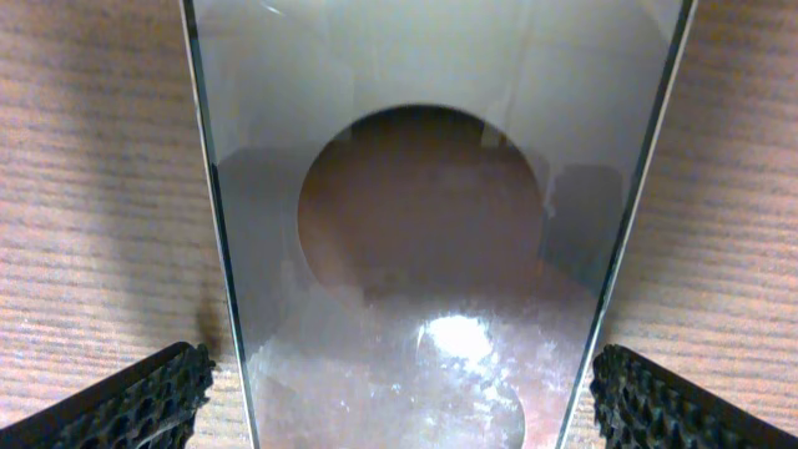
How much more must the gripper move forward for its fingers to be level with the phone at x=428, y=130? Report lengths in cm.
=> Approximately 0.6 centimetres
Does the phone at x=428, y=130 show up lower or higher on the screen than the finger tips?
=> Higher
